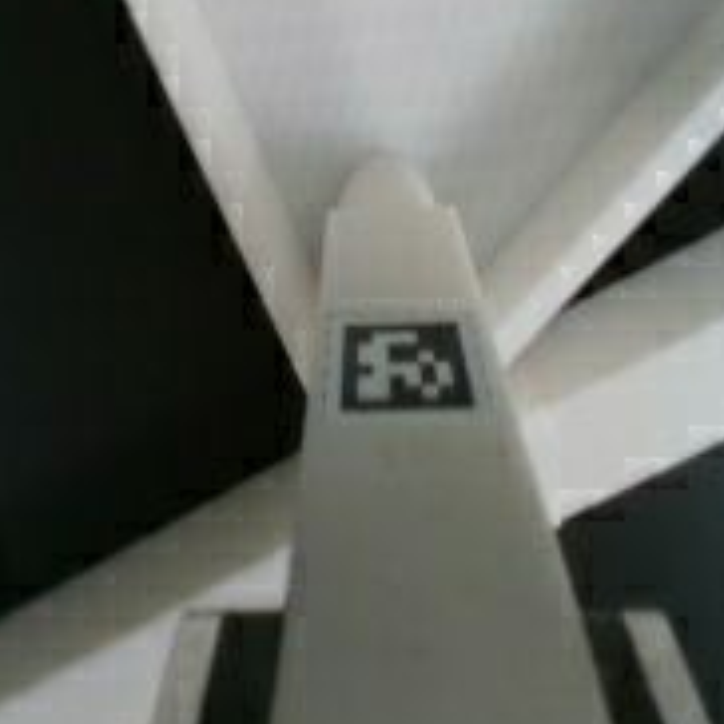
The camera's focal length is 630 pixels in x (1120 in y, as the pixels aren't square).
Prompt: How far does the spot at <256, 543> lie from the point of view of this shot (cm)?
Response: Its depth is about 17.9 centimeters.

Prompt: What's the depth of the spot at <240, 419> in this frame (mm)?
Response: Approximately 195 millimeters.

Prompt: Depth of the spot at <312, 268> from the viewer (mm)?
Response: It's 185 millimeters away.

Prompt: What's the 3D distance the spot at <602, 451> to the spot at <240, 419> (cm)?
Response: Around 10.6 centimeters.

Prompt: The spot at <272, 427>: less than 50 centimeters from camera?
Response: yes

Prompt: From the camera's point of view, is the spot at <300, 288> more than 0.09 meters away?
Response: yes

